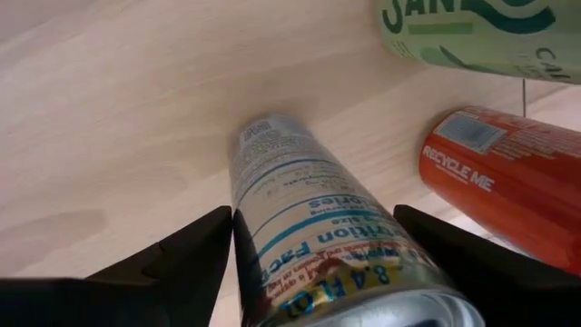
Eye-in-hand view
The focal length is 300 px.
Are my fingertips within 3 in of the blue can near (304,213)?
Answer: Yes
